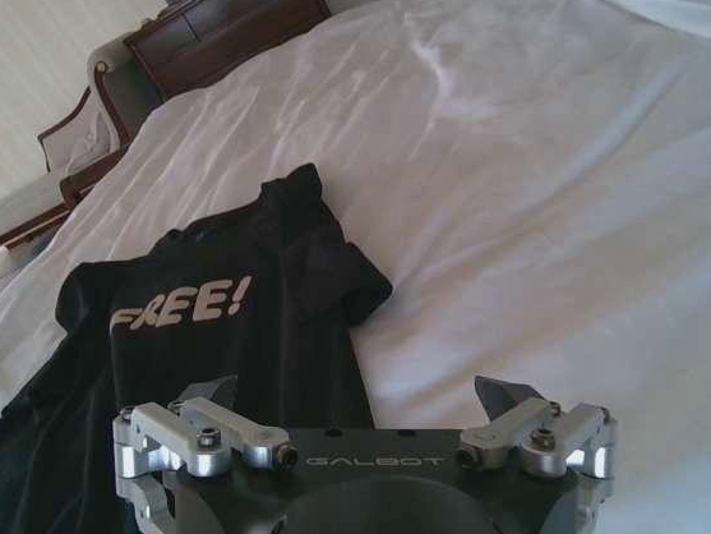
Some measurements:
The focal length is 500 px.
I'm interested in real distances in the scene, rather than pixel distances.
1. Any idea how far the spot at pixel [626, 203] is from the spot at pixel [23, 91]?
About 3.941 m.
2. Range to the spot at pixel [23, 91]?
About 3.245 m.
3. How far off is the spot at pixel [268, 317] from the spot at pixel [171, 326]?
About 0.109 m.
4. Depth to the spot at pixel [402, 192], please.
About 0.528 m.
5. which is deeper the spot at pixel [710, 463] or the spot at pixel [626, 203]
The spot at pixel [626, 203].
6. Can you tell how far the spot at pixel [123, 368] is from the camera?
About 0.453 m.
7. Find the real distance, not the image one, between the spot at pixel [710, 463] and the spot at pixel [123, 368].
About 0.437 m.
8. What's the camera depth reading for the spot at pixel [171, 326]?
About 0.481 m.
